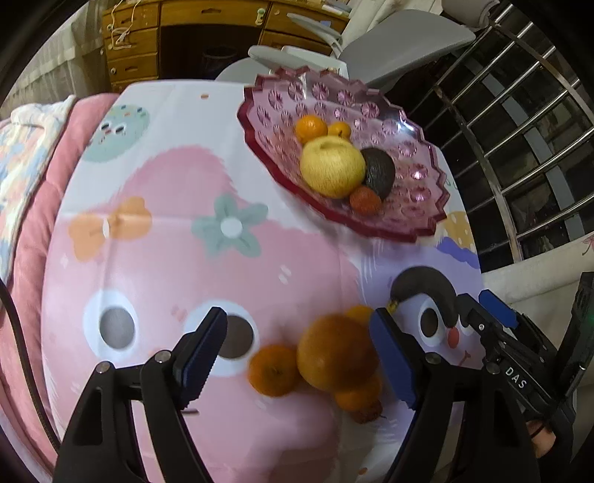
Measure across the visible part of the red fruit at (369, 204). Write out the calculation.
Physical size ~ 3.3 cm
Edge pixels: (351, 193), (380, 210)
Apparent size = sqrt((380 - 351)**2 + (210 - 193)**2) = 34 px
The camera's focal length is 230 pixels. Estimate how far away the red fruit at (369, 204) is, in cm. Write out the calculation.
Depth = focal length * physical size / apparent size = 230 * 3.3 / 34 = 22.3 cm
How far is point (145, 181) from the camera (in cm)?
20.0
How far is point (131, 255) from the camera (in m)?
0.17
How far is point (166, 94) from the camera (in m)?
0.24
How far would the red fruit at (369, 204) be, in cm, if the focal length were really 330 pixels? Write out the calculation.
Depth = focal length * physical size / apparent size = 330 * 3.3 / 34 = 32.0 cm
